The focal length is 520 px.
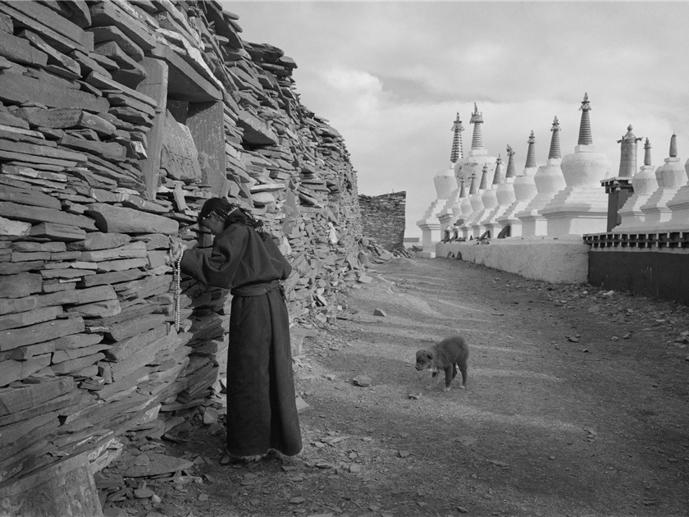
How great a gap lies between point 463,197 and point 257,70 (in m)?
26.6

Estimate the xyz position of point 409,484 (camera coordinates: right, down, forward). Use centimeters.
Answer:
(45, 156, 359)

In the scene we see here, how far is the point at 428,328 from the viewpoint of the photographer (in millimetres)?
8538

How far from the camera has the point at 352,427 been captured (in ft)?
15.2

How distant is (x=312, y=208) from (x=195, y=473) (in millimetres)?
6297

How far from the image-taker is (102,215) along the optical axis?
3.04m

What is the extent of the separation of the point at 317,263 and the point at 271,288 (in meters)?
5.29

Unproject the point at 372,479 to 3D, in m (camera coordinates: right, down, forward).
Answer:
(0.20, 1.56, 3.68)

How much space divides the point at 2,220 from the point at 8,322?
48 centimetres

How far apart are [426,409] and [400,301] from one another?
5300mm

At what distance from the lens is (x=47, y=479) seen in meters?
2.57

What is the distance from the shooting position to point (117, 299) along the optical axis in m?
3.21

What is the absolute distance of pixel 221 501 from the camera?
3272mm

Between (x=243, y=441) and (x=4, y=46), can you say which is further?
(x=243, y=441)

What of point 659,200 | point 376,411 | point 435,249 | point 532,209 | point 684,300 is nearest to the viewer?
point 376,411

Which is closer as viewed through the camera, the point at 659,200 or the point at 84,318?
the point at 84,318

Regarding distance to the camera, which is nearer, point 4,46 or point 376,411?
point 4,46

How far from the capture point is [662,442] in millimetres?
4284

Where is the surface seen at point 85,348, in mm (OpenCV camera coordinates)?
(-1454, 505, 2950)

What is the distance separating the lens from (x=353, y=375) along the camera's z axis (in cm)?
613

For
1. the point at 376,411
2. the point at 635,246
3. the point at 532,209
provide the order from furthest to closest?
the point at 532,209
the point at 635,246
the point at 376,411

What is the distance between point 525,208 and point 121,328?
18.8m

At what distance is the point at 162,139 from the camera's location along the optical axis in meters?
3.97
